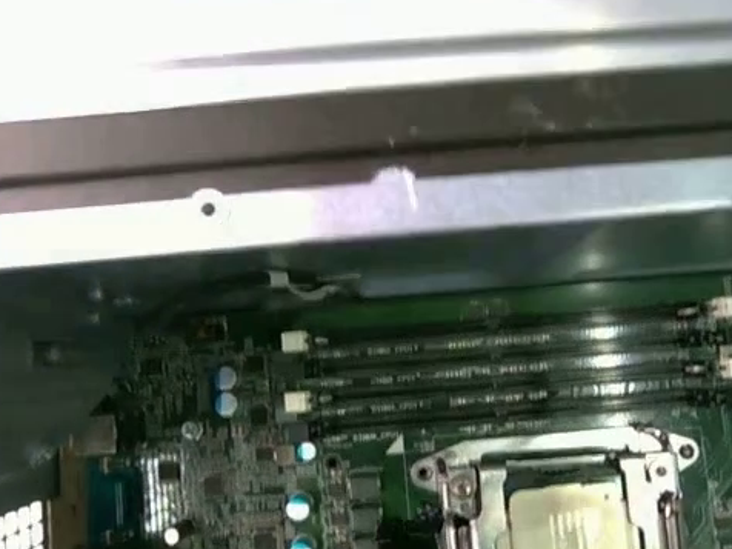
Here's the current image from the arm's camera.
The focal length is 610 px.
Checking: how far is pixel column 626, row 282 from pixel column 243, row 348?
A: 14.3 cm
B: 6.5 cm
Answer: A
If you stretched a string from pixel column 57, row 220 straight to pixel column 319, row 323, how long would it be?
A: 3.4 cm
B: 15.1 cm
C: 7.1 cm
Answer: B
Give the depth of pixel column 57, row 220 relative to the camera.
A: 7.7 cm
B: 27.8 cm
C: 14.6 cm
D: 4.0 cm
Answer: A
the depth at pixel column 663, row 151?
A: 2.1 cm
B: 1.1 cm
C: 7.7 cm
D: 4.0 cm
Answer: C
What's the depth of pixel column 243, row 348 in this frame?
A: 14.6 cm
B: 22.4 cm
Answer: B
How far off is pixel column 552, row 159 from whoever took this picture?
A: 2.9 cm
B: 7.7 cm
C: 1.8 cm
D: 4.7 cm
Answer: B
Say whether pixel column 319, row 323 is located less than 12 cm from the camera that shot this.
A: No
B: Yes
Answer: A
